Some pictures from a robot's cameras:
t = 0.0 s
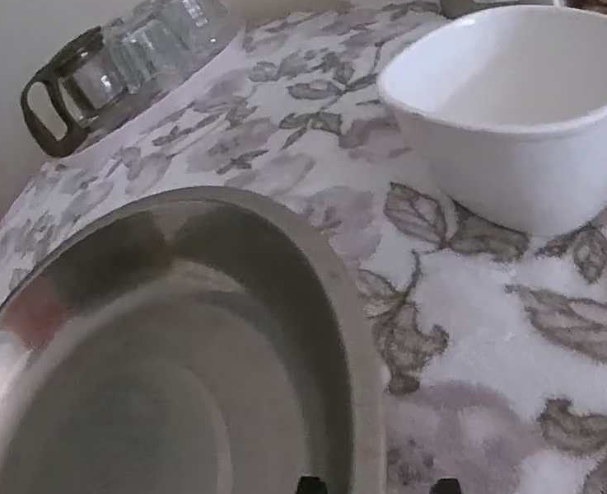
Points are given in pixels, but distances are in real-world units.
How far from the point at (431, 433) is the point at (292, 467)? 4.8cm.
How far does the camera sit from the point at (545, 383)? 14.8cm.
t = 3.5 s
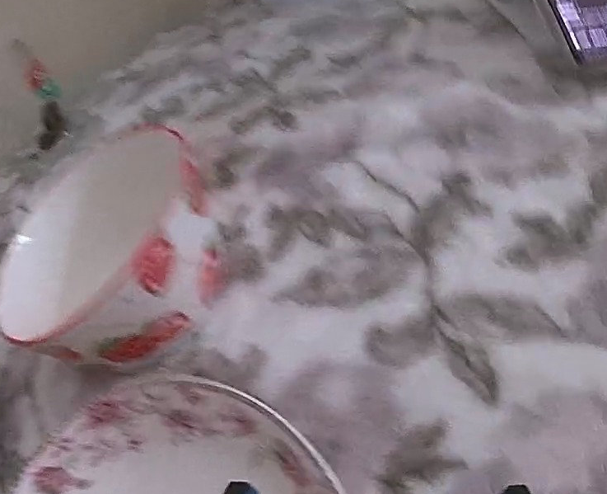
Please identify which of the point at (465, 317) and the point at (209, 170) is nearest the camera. The point at (465, 317).
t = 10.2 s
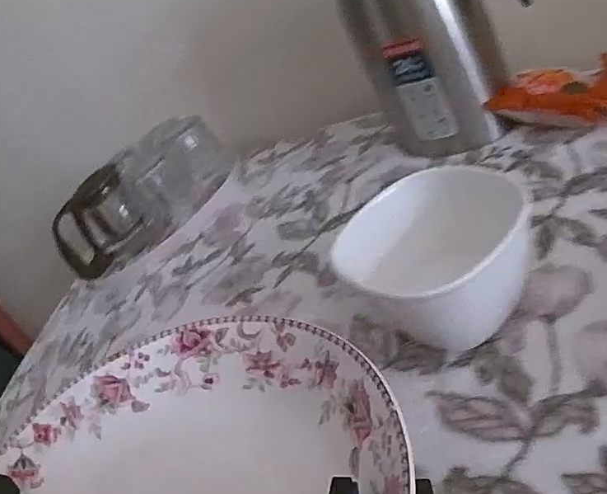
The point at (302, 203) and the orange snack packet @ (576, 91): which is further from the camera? The point at (302, 203).
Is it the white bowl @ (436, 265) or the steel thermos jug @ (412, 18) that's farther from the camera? The steel thermos jug.
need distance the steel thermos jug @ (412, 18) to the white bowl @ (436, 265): 21.7cm.
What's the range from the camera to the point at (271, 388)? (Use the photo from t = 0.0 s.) 16.5cm.
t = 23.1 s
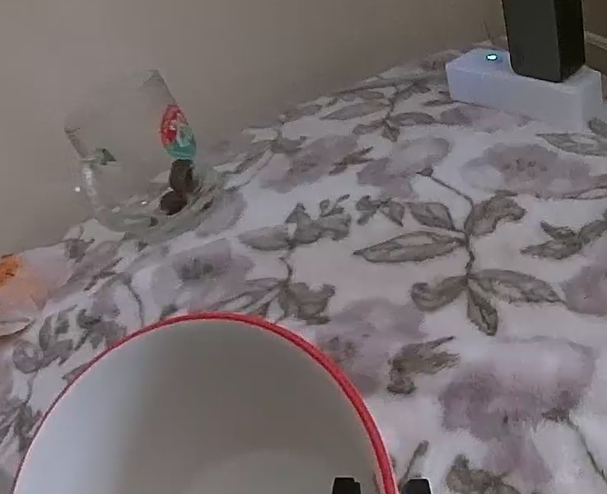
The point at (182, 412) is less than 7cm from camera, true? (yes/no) No.
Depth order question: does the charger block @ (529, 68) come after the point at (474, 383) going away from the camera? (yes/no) Yes.
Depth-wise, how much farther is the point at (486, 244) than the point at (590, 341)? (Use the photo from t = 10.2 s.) 8.7cm.
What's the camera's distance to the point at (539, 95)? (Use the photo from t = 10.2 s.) 39.5cm.
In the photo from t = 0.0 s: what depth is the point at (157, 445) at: 17.4cm.
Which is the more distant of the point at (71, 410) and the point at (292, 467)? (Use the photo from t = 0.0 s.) The point at (71, 410).
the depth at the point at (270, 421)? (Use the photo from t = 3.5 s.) 14.9cm.
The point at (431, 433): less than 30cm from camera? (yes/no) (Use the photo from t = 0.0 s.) Yes.
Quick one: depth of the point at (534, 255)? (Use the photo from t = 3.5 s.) 17.9cm.
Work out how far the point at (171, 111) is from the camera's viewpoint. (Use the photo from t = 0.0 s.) 49.1cm.
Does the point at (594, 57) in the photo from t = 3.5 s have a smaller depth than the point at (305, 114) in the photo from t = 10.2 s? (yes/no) Yes.
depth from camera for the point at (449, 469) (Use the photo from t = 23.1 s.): 16.9cm.
